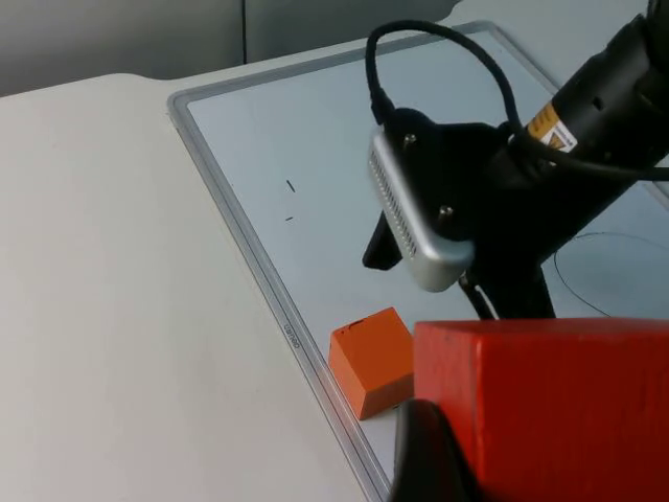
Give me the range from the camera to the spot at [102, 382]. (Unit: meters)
I'd estimate 0.454 m.

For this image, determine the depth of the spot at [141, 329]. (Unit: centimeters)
Close to 48.1 cm.

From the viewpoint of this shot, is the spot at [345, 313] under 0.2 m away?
No

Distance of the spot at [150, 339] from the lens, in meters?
The spot at [150, 339] sits about 0.478 m away.

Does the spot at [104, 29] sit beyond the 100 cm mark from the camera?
No

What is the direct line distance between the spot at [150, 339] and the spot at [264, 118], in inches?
Estimated: 10.0 in.

